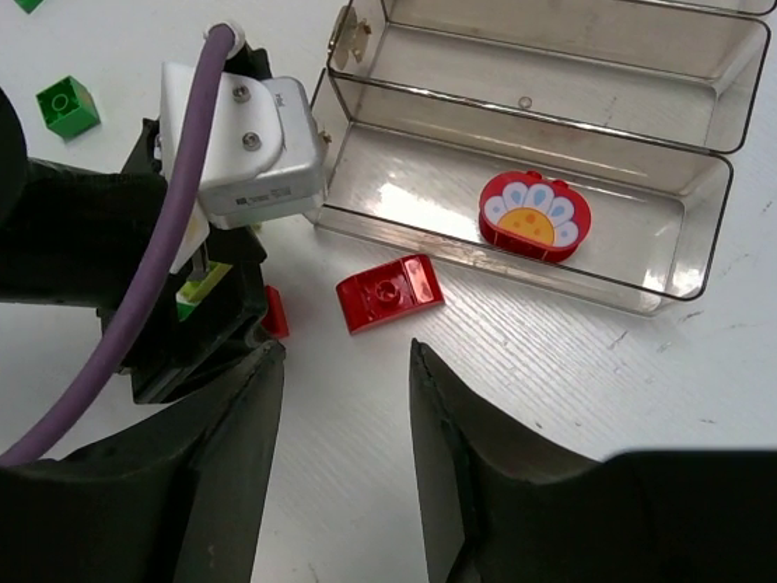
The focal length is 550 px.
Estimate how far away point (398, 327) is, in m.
0.349
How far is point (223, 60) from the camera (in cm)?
17.2
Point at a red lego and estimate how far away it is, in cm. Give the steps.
Pixel: (398, 289)
Endpoints: (342, 308), (435, 276)
Size in the image = sqrt((435 - 342)**2 + (308 - 276)**2) = 98 px
Actual size ~ 6.0 cm
Depth = focal length * actual size / size in the image = 550 * 6.0 / 98 = 33.7 cm
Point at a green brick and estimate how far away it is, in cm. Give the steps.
Pixel: (67, 104)
Endpoints: (54, 85), (80, 132)
Size in the image = sqrt((80 - 54)**2 + (132 - 85)**2) = 54 px
Actual size ~ 3.9 cm
Depth = focal length * actual size / size in the image = 550 * 3.9 / 54 = 39.7 cm
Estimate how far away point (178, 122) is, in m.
0.178
